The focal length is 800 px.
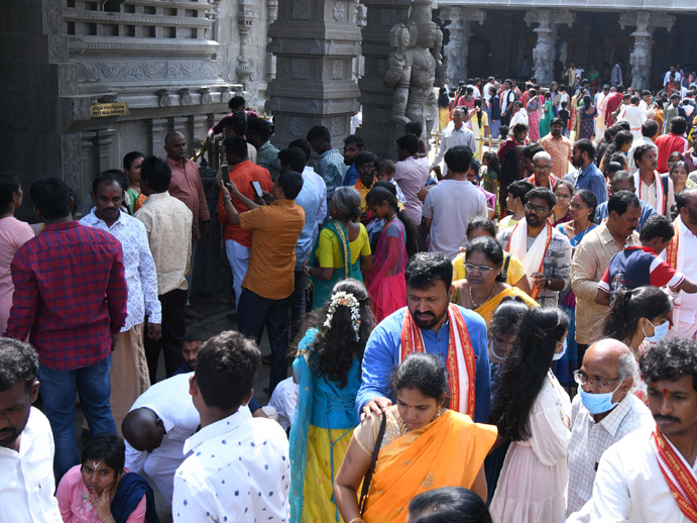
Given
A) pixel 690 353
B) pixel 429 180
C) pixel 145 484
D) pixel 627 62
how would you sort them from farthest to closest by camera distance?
pixel 627 62 > pixel 429 180 > pixel 145 484 > pixel 690 353

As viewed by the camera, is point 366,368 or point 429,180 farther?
point 429,180

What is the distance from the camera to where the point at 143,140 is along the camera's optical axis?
11181 millimetres

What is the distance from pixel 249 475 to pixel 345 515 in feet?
1.70

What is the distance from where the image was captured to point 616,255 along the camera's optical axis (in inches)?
187

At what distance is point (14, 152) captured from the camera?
352 inches

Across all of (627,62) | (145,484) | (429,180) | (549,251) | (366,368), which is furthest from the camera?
(627,62)

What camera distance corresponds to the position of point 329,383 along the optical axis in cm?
356

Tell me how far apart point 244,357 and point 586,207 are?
11.5ft

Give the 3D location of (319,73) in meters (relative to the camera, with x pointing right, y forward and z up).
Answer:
(-0.33, 9.01, 2.14)

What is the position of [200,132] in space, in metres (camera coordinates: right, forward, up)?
(-2.25, 12.27, 1.97)

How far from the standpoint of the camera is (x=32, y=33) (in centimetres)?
881

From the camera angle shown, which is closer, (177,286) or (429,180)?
(177,286)

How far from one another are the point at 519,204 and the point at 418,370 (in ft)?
12.2

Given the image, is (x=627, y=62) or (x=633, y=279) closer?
(x=633, y=279)

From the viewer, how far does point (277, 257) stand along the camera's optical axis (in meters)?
5.42

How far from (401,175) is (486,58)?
26756 mm

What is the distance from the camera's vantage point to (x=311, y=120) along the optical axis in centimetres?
916

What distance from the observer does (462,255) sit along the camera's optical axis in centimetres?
498

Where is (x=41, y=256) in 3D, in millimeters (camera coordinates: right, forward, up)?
(-1521, 4095, 28)

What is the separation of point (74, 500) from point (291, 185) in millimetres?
2299

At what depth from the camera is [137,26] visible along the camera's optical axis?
37.3ft

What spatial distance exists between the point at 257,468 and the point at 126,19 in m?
9.69
